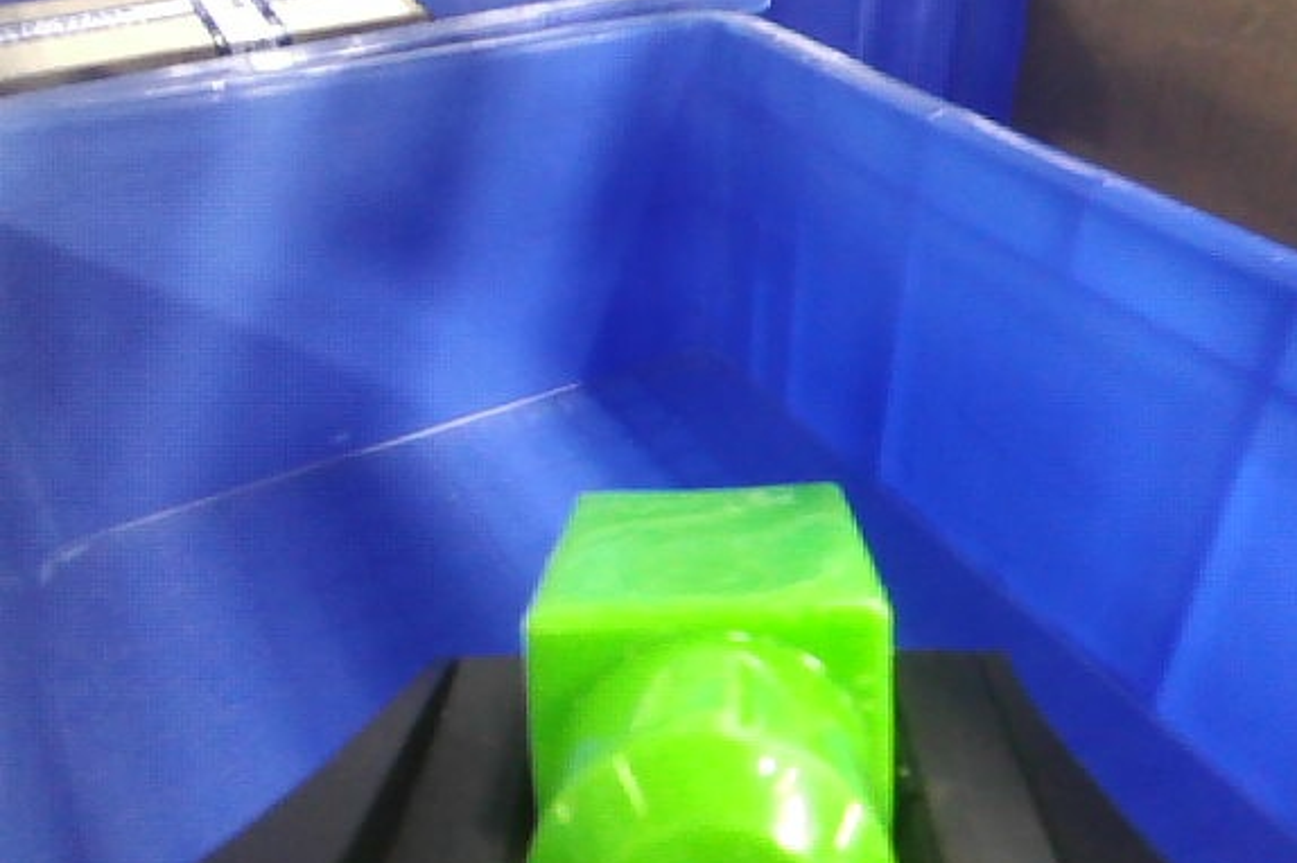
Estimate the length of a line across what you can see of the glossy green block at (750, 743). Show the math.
Physical span: about 3.0 cm
Edge pixels: (529, 743), (893, 743)
Span in pixels = 893 - 529 = 364 px
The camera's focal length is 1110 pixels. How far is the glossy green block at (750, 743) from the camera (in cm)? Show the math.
Distance = focal length * physical span / span in pixels = 1110 * 3.0 / 364 = 9.1 cm
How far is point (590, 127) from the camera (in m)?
0.455
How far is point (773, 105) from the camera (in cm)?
43.6
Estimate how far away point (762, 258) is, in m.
0.474
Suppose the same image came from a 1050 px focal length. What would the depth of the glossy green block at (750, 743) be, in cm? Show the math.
Distance = focal length * physical span / span in pixels = 1050 * 3.0 / 364 = 8.7 cm
